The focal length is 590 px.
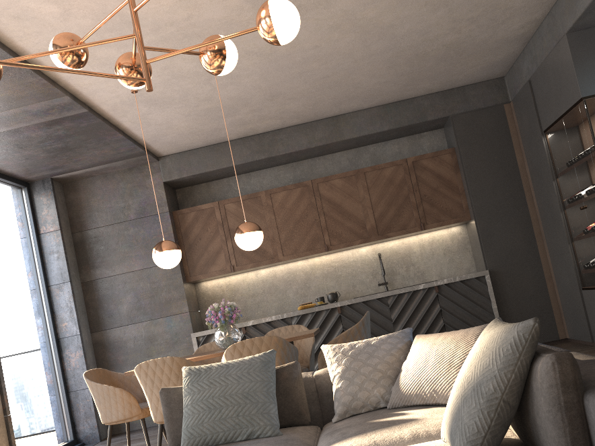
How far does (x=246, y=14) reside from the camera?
14.1ft

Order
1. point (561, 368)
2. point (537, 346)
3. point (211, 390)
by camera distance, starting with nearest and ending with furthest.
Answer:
point (561, 368)
point (537, 346)
point (211, 390)

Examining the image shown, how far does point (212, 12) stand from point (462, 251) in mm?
4266

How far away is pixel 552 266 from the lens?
639 centimetres

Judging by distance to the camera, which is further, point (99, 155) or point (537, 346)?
point (99, 155)

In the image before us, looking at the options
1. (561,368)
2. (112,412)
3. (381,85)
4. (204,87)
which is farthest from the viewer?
(381,85)

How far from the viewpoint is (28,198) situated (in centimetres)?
675

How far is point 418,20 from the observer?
4978 mm

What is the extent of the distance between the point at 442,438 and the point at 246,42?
351 centimetres

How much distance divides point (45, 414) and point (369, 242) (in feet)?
12.9

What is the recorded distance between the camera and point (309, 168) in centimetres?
741

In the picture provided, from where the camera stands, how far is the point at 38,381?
19.9ft

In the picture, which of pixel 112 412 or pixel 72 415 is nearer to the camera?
pixel 112 412

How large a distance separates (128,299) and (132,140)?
187cm

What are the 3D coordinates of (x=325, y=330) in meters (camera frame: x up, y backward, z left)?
(-1.20, -6.57, -0.31)

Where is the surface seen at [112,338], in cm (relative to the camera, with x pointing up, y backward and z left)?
(-135, -686, 216)

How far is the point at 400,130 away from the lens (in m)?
7.03

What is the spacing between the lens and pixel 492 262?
6559mm

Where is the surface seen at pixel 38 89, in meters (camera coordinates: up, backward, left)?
(1.01, -4.65, 1.97)

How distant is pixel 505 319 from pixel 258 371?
4.27 metres

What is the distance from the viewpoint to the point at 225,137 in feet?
22.6

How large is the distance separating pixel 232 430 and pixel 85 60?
6.66ft

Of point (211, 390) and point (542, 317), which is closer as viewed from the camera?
point (211, 390)
